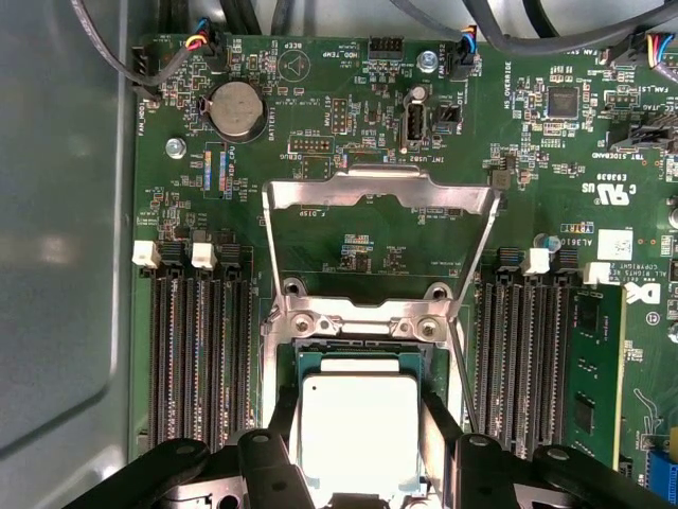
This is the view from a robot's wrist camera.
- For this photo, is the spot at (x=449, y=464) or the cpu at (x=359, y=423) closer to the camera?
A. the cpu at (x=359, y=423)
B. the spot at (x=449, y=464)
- B. the spot at (x=449, y=464)
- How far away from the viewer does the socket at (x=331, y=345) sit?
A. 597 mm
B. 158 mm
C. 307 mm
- B. 158 mm
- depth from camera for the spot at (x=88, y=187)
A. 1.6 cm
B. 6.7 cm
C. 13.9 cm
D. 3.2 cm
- C. 13.9 cm
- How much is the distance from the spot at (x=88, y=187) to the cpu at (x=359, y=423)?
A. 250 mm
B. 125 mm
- B. 125 mm
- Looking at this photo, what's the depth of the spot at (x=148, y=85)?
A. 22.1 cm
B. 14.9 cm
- B. 14.9 cm
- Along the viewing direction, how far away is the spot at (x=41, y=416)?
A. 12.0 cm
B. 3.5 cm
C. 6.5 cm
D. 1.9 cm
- A. 12.0 cm
